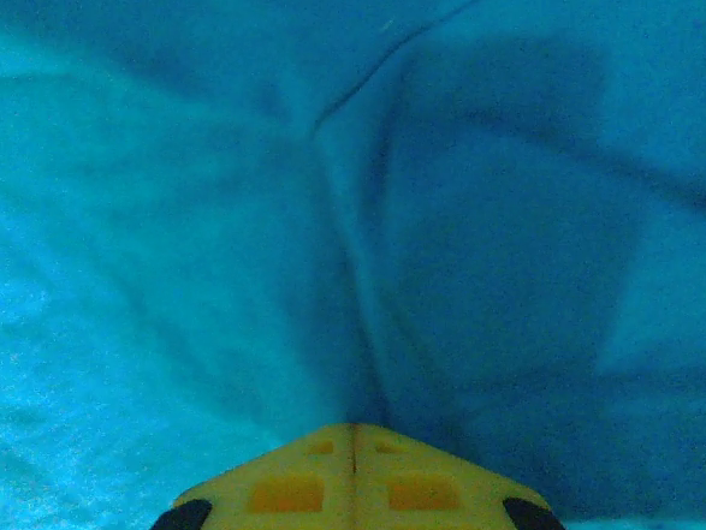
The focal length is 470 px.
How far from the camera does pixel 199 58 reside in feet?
0.268

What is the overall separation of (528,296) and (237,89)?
62mm

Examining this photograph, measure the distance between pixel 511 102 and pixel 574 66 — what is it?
11 millimetres

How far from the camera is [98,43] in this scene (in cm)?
8.5

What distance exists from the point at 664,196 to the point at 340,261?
2.14 inches

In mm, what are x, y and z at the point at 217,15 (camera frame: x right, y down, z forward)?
(-23, -42, 80)

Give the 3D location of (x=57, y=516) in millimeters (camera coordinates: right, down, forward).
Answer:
(-74, 63, 115)

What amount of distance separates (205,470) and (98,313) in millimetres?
42

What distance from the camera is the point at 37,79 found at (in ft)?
0.294

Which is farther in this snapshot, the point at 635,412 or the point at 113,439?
the point at 113,439

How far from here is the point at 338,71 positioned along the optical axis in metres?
0.079

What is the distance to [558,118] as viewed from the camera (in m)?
0.076

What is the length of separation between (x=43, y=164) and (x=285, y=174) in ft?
0.170

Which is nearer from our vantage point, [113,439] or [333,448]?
[333,448]

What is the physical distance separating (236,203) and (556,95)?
5.7 cm

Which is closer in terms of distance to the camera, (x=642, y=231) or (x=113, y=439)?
(x=642, y=231)

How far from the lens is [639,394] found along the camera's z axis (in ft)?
0.272

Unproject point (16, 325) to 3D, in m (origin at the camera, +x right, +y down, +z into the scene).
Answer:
(-0.076, 0.014, 0.104)

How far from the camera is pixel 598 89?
0.245 feet

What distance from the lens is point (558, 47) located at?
74 millimetres

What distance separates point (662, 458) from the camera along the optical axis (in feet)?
0.277
